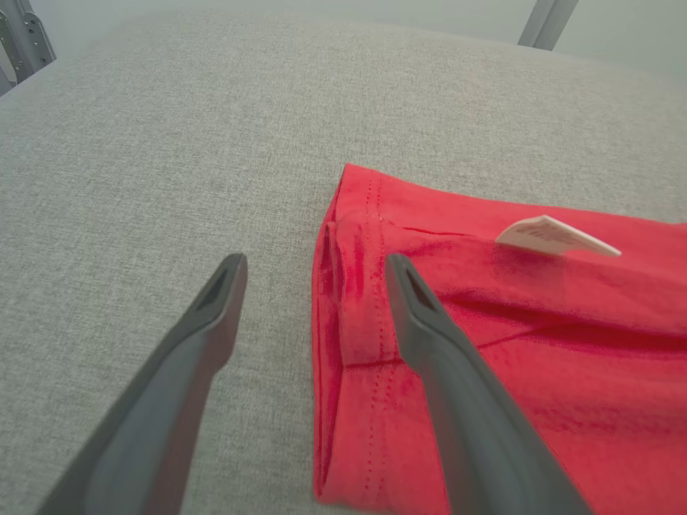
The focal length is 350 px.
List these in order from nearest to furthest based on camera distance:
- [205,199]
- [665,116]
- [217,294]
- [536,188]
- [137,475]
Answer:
1. [137,475]
2. [217,294]
3. [205,199]
4. [536,188]
5. [665,116]

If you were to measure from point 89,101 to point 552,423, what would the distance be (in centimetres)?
30.4

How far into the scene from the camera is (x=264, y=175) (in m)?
0.18

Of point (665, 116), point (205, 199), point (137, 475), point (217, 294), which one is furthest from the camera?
point (665, 116)

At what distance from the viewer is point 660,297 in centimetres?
13.8

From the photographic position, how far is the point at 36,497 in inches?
3.95

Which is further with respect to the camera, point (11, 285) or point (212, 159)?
point (212, 159)

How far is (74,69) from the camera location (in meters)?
0.24

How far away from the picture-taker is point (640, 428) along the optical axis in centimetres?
13.1

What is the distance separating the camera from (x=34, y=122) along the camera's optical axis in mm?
193

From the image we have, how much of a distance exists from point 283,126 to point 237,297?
15.0 centimetres

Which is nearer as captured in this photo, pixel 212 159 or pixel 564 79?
pixel 212 159

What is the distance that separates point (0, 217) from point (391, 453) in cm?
19.9

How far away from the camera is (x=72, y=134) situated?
186 millimetres

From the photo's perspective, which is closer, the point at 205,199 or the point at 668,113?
the point at 205,199

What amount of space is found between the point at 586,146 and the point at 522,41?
0.57 m

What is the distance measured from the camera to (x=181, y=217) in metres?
0.16

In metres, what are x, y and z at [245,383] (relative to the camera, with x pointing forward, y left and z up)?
(0.126, 0.035, -0.046)

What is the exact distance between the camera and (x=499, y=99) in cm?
26.1

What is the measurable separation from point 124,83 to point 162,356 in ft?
0.81

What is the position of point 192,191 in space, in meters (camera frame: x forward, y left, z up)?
(0.169, 0.076, 0.034)

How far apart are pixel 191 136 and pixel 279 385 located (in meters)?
0.15

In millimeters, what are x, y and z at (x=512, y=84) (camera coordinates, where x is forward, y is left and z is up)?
(284, -135, 139)
